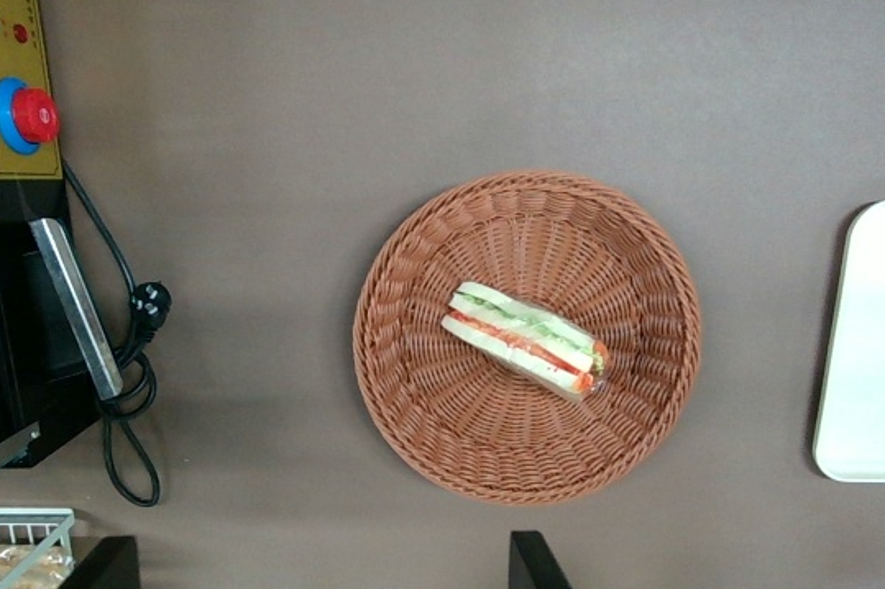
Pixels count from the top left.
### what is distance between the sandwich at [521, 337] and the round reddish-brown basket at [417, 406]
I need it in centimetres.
About 13.7 centimetres.

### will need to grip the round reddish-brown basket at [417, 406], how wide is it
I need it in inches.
About 11.5 inches.

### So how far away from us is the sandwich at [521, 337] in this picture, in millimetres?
About 505 millimetres.

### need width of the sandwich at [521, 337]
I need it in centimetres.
About 5.2 centimetres.

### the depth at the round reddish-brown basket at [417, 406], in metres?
About 0.595 metres.

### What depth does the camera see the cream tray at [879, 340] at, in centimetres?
About 57.9 centimetres.

